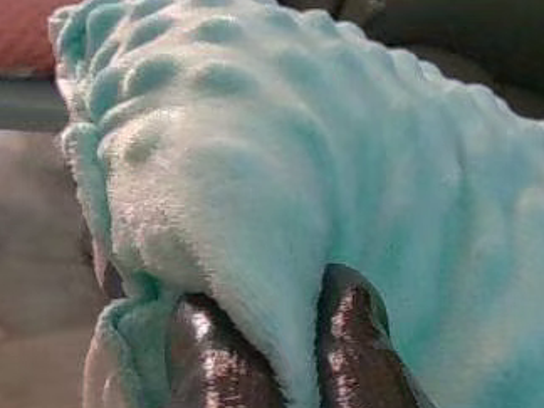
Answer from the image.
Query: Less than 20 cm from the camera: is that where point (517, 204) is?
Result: Yes
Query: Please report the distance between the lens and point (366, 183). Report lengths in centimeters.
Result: 12.8 cm
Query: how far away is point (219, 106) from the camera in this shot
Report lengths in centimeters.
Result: 11.2 cm
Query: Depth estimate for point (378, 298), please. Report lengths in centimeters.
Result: 8.7 cm
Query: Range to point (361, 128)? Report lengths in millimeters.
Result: 136 mm
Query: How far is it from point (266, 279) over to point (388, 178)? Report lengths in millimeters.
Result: 61 mm
